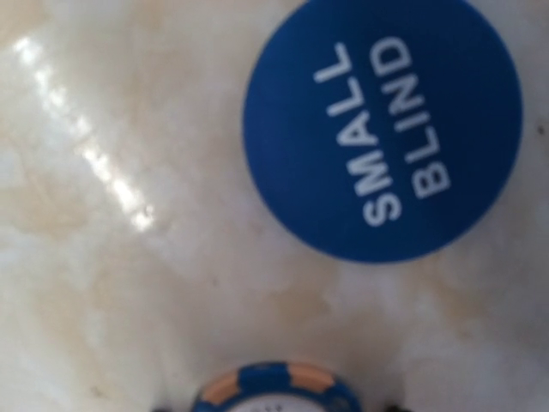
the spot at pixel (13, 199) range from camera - 3.0 inches
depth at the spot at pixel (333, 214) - 3.0 inches
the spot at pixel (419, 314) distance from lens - 3.3 inches
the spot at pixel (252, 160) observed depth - 2.9 inches
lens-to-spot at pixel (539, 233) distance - 3.1 inches
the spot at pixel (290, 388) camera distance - 3.4 inches
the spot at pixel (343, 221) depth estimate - 3.0 inches
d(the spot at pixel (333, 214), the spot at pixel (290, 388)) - 1.5 inches
